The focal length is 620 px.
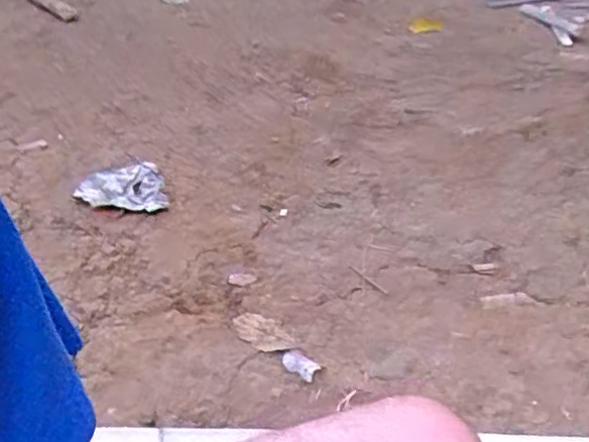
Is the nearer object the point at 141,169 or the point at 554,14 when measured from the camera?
the point at 141,169

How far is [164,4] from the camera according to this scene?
2760 mm

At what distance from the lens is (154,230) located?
134.3 centimetres

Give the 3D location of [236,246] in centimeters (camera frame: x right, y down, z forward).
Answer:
(-11.9, 5.3, 127.4)

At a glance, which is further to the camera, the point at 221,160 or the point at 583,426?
the point at 221,160

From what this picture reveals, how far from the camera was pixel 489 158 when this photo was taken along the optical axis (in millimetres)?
1411

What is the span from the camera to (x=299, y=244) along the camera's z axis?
126.9 cm

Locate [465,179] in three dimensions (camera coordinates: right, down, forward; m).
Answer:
(0.368, -0.090, 1.334)

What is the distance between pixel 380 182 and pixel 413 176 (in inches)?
3.31

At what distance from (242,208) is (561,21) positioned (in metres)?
1.25

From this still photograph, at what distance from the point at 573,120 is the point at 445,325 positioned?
760 mm

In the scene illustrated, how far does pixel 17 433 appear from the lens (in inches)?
12.96

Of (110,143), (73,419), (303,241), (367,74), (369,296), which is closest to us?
(73,419)

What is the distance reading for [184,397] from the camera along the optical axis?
0.95 m

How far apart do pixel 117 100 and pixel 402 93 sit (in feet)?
2.77

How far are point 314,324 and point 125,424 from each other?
34.6 centimetres

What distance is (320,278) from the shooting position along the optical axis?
117.3cm

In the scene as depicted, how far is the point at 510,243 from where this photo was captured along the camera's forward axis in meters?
1.22

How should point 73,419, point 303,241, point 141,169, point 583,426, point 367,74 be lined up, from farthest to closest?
point 367,74, point 141,169, point 303,241, point 583,426, point 73,419

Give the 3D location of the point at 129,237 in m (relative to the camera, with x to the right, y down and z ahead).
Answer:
(-0.349, 0.035, 1.313)

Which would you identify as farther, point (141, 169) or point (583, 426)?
point (141, 169)

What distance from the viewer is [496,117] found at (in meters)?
1.55

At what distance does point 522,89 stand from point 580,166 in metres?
0.38
